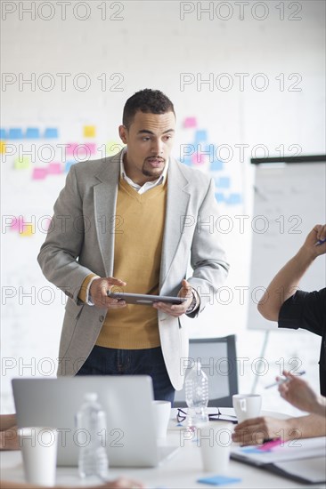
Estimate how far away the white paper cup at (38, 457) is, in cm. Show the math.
Edges: (38, 427), (38, 485)
Physical span ≈ 12.9 cm
Span in the image = 485 − 427 = 58 px
Focal length ≈ 1060 px
Depth = focal length × physical span / span in the image = 1060 × 12.9 / 58 = 235.8 cm
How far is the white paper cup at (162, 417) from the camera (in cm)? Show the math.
Edges: (159, 400), (164, 439)
Physical span ≈ 9.9 cm
Span in the image = √((164 − 159)² + (439 − 400)²) = 39 px
Depth = focal length × physical span / span in the image = 1060 × 9.9 / 39 = 269.1 cm
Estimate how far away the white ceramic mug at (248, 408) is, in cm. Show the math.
Edges: (233, 407), (261, 407)
Physical span ≈ 7.4 cm
Span in the image = 261 − 233 = 28 px
Depth = focal length × physical span / span in the image = 1060 × 7.4 / 28 = 280.1 cm
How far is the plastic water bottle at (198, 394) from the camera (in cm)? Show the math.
Edges: (195, 361), (198, 426)
Physical span ≈ 18.5 cm
Span in the image = √((198 − 195)² + (426 − 361)²) = 65 px
Depth = focal length × physical span / span in the image = 1060 × 18.5 / 65 = 301.7 cm
